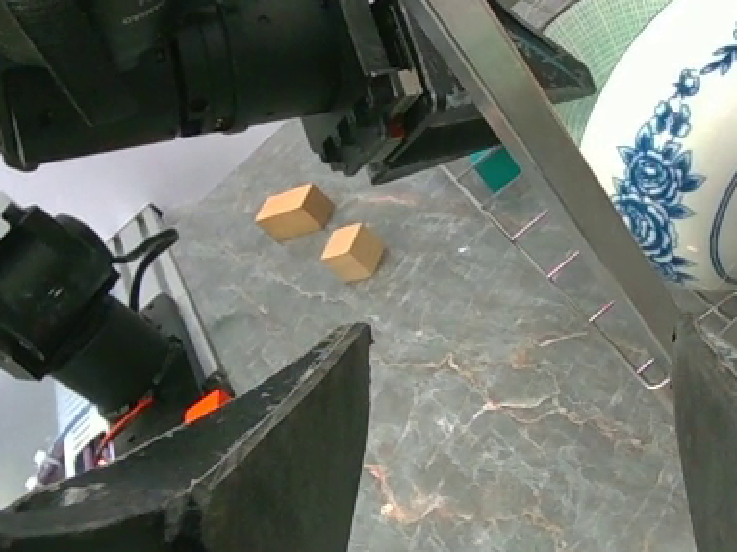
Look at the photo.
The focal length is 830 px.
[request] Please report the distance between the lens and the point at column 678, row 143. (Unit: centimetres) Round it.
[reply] Approximately 22 centimetres.
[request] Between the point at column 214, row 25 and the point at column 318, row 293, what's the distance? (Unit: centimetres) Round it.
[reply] Approximately 30 centimetres.
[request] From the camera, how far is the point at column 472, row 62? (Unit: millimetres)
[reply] Approximately 155 millimetres.
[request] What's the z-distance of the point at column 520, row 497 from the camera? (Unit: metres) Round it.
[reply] Approximately 0.35 metres.
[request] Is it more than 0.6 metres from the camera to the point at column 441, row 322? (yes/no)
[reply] No.
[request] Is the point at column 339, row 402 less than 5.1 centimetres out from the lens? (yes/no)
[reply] No.
